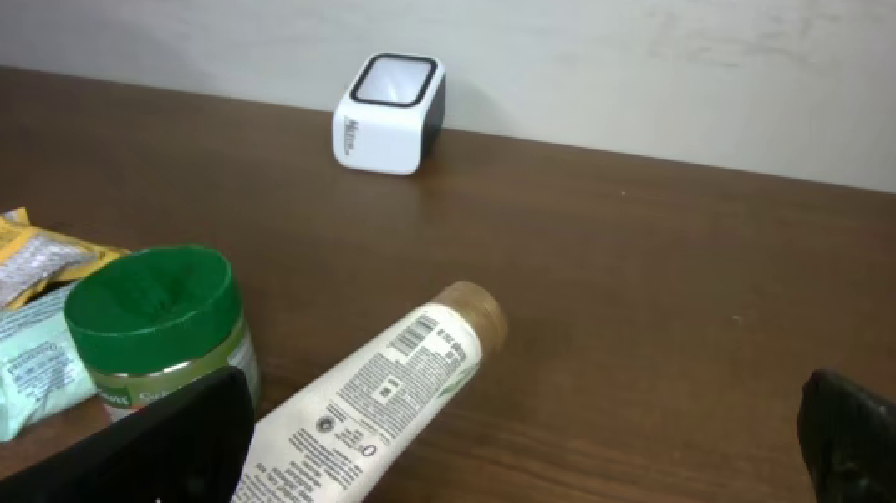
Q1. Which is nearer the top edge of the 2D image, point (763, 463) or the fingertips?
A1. The fingertips are nearer the top of the 2D image than point (763, 463).

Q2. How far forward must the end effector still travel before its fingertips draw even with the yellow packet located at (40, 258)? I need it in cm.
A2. 23.2 cm.

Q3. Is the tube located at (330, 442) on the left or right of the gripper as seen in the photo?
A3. Looks like left.

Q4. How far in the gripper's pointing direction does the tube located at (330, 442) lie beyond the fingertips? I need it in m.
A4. Estimated 0.099 m.

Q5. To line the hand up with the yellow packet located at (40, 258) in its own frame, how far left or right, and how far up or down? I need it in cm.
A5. You'd move 31.7 cm to the left and 11.0 cm down.

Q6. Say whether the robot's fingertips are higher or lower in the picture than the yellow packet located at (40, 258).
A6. The robot's fingertips are lower in the picture.

